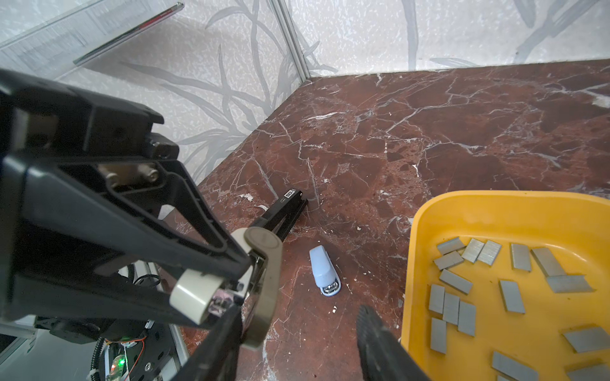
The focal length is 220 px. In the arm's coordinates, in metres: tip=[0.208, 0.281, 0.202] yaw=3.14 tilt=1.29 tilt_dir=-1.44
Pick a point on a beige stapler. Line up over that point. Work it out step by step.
Beige stapler: pixel (263, 263)
Going straight down, the gripper lands at: (374, 377)
Error right in the picture ≈ -0.016 m
Error up in the picture ≈ 0.024 m
Picture right, in the arm's axes = (cos(yaw), sin(yaw)) = (cos(3.14), sin(3.14)) = (-1.000, 0.002)
Picture up, in the arm's axes = (-sin(yaw), cos(yaw)) = (-0.002, -1.000)
Move = error right · picture right + error up · picture up = -0.016 · (-1.000, 0.002) + 0.024 · (-0.002, -1.000) = (0.016, -0.024) m
Goal = tip + move = (0.208, 0.281) + (0.016, -0.024) = (0.224, 0.257) m
Distance to move = √(0.016² + (-0.024)²) = 0.029 m
Already lined up (within 0.02 m)? 0.029 ≥ 0.02, so no
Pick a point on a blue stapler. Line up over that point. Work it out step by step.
Blue stapler: pixel (325, 273)
Going straight down, the gripper lands at: (374, 377)
Error right in the picture ≈ -0.028 m
Error up in the picture ≈ 0.091 m
Picture right, in the arm's axes = (cos(yaw), sin(yaw)) = (cos(3.14), sin(3.14)) = (-1.000, 0.002)
Picture up, in the arm's axes = (-sin(yaw), cos(yaw)) = (-0.002, -1.000)
Move = error right · picture right + error up · picture up = -0.028 · (-1.000, 0.002) + 0.091 · (-0.002, -1.000) = (0.028, -0.091) m
Goal = tip + move = (0.208, 0.281) + (0.028, -0.091) = (0.236, 0.190) m
Distance to move = √(0.028² + (-0.091)²) = 0.095 m
Already lined up (within 0.02 m)? 0.095 ≥ 0.02, so no
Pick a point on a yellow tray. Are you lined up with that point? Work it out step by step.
Yellow tray: pixel (415, 263)
Going straight down, the gripper lands at: (374, 377)
Error right in the picture ≈ 0.069 m
Error up in the picture ≈ 0.071 m
Picture right, in the arm's axes = (cos(yaw), sin(yaw)) = (cos(3.14), sin(3.14)) = (-1.000, 0.002)
Picture up, in the arm's axes = (-sin(yaw), cos(yaw)) = (-0.002, -1.000)
Move = error right · picture right + error up · picture up = 0.069 · (-1.000, 0.002) + 0.071 · (-0.002, -1.000) = (-0.069, -0.071) m
Goal = tip + move = (0.208, 0.281) + (-0.069, -0.071) = (0.139, 0.210) m
Distance to move = √((-0.069)² + (-0.071)²) = 0.099 m
Lined up (within 0.02 m)? 0.099 ≥ 0.02, so no
